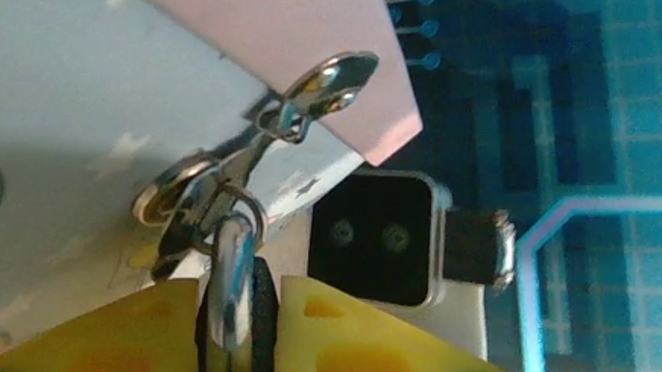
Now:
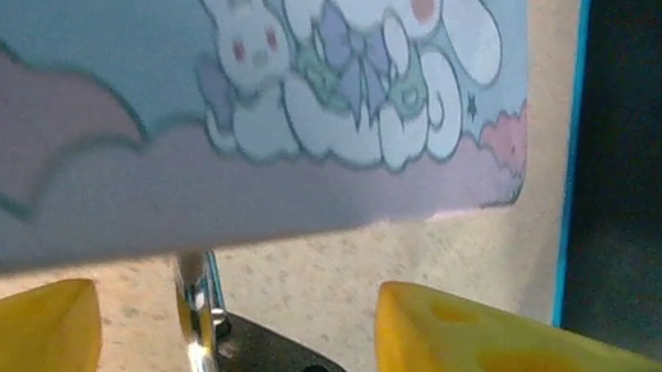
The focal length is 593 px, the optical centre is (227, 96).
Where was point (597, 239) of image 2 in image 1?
hidden
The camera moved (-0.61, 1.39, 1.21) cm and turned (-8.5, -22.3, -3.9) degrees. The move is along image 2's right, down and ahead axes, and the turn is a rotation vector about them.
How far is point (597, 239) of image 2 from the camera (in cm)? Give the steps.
In image 1: hidden, so can't triangulate
Depth ~ 57.2 cm
